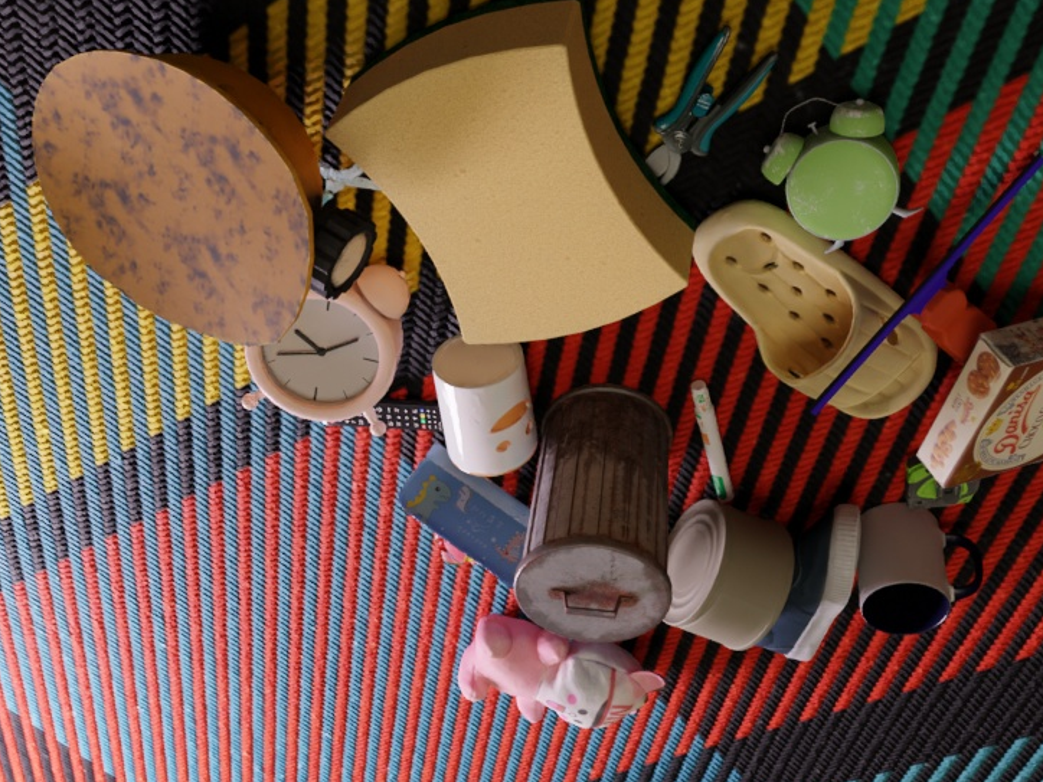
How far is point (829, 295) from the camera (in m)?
1.021
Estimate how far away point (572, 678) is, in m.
1.388
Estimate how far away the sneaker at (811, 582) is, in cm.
127.7
